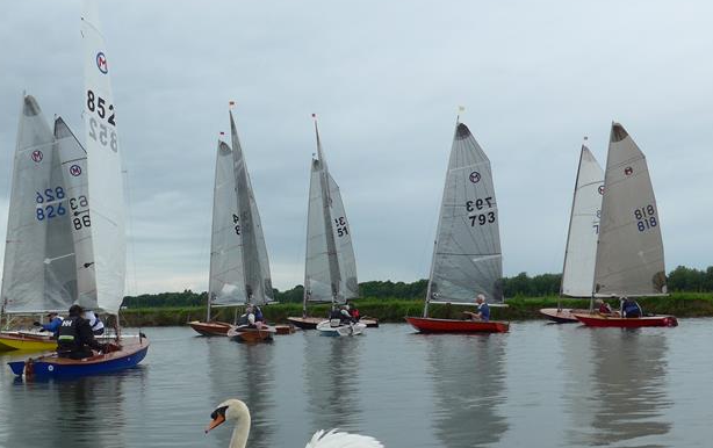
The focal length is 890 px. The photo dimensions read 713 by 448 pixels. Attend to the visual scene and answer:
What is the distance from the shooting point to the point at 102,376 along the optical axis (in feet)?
80.1

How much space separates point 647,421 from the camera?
13541 millimetres

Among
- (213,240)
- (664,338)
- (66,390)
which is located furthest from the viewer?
(213,240)

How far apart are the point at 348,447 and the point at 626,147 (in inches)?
1768

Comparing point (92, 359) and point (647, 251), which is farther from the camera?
point (647, 251)

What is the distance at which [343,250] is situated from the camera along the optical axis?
218 feet

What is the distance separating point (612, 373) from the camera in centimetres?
2189

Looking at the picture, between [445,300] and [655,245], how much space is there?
39.7ft

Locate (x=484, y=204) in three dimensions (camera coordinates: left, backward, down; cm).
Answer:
(-685, -4805, -102)

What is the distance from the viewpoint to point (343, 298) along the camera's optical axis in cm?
6306

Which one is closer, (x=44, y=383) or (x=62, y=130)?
(x=44, y=383)

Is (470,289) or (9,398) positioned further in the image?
(470,289)

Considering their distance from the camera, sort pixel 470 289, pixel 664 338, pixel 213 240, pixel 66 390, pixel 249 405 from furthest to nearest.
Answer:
pixel 213 240 → pixel 470 289 → pixel 664 338 → pixel 66 390 → pixel 249 405

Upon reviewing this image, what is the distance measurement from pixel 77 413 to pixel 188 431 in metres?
3.55

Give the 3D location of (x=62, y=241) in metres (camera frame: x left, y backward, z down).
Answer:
(12.84, -38.46, 0.78)

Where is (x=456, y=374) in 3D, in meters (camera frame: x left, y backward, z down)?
(-2.57, -22.90, 3.85)

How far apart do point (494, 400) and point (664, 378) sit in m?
5.40

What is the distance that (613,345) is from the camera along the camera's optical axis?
32571 mm

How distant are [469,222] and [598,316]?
8.26 m

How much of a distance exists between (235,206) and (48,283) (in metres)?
19.7

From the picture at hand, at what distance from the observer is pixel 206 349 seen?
38.4 meters

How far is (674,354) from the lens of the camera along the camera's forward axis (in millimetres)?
27541

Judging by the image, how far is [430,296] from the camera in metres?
48.5
